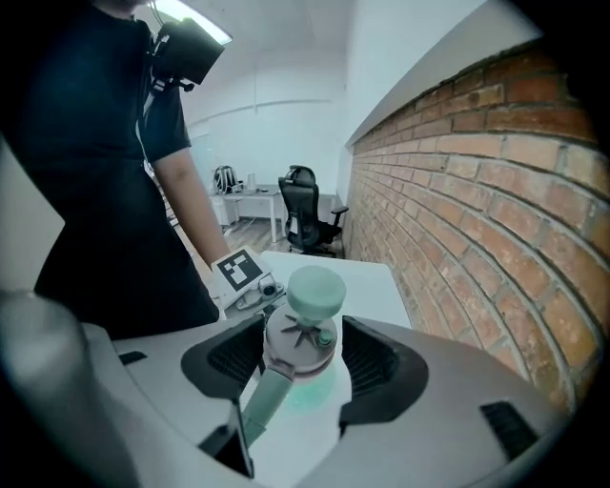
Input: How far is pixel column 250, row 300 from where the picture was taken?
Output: The depth is 0.20m.
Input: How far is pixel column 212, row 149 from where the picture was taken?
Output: The depth is 2.23m.
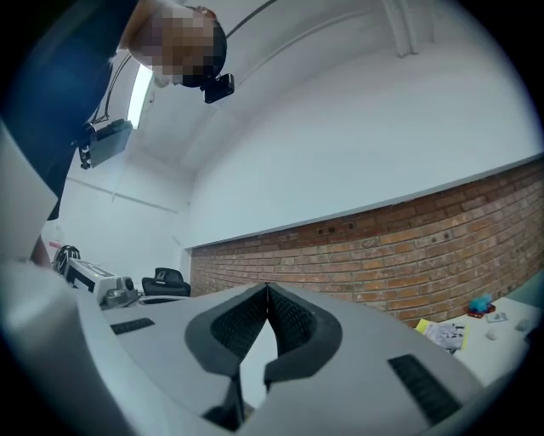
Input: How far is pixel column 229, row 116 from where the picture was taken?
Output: The depth is 1.51m.
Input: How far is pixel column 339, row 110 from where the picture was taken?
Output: The depth is 0.71m.
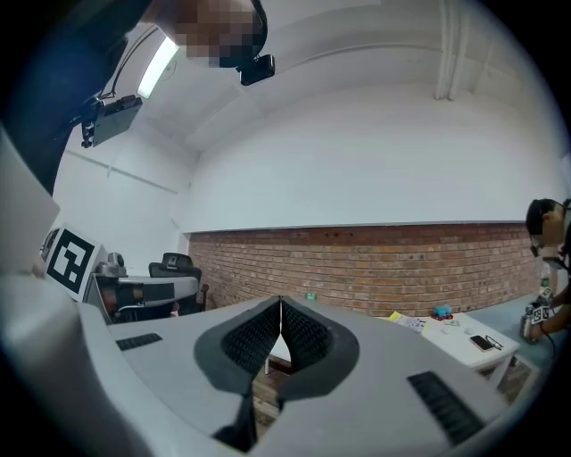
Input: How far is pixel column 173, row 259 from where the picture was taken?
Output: The depth is 1.05m.
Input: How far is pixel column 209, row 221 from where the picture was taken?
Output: The depth is 1.69m.
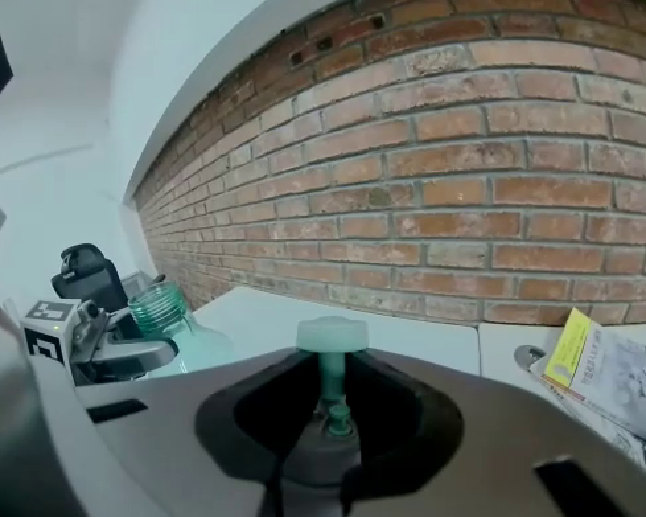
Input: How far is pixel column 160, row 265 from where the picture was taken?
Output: The depth is 1.64m.
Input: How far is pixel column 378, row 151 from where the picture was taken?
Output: The depth is 0.34m.
